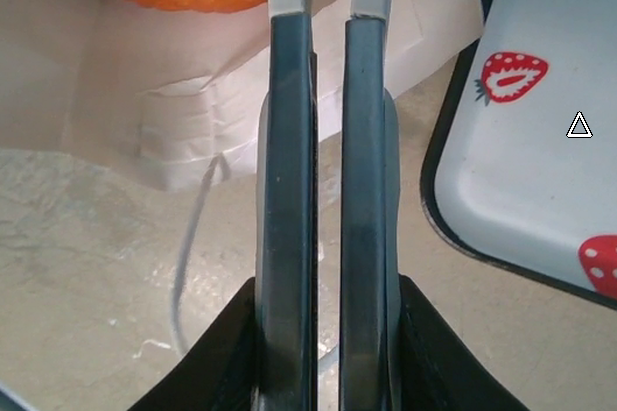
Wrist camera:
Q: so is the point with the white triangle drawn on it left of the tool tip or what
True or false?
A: False
